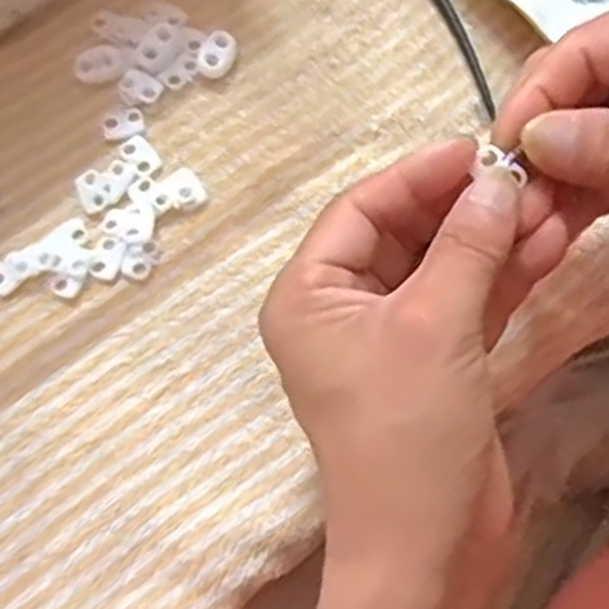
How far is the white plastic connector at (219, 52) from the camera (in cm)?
36.9
